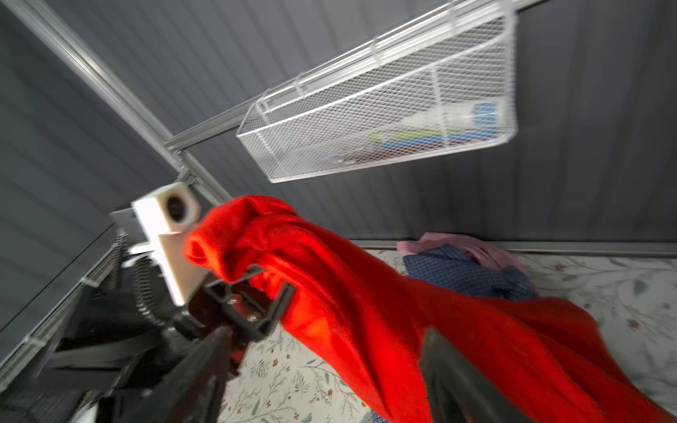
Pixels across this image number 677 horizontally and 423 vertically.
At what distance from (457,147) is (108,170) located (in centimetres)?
80.9

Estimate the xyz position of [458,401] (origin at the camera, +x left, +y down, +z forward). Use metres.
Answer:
(-0.041, 0.056, 0.073)

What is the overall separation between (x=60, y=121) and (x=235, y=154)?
1.287ft

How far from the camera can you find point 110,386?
0.652ft

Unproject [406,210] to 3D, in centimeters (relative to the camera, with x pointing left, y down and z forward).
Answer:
(-19.9, 1.2, 59.2)

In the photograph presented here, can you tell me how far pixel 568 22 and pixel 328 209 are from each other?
0.55 metres

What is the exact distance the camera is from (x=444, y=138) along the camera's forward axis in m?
0.30

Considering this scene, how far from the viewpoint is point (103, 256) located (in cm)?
60.4

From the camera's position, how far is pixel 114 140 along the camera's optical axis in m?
0.64

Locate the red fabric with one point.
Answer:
(366,292)

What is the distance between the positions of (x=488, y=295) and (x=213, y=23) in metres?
0.64

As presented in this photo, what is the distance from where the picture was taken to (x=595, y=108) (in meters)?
0.32

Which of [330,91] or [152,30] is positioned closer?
[330,91]

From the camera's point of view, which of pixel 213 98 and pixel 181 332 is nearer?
pixel 181 332

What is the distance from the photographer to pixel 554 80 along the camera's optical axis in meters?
0.31

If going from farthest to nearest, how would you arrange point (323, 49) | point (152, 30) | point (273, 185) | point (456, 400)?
point (273, 185), point (152, 30), point (323, 49), point (456, 400)

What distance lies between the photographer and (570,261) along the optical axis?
0.45m

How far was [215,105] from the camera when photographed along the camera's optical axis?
560 millimetres
